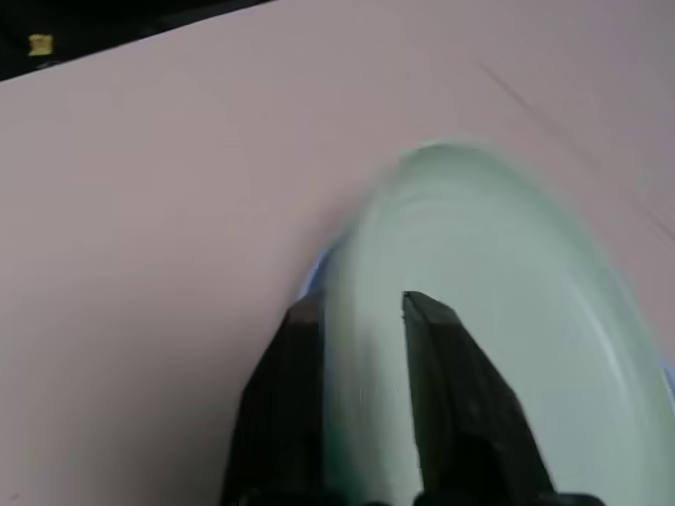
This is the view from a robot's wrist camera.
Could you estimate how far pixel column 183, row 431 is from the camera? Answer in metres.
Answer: Somewhere near 0.15 m.
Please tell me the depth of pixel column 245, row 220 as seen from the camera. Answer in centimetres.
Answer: The camera is 21 cm from pixel column 245, row 220.
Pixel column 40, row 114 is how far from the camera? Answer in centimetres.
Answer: 19 cm or so.
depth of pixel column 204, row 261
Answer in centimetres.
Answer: Depth: 19 cm.
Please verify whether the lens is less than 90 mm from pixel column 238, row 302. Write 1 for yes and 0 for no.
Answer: 0
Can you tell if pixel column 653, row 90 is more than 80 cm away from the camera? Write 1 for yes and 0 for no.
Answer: 0
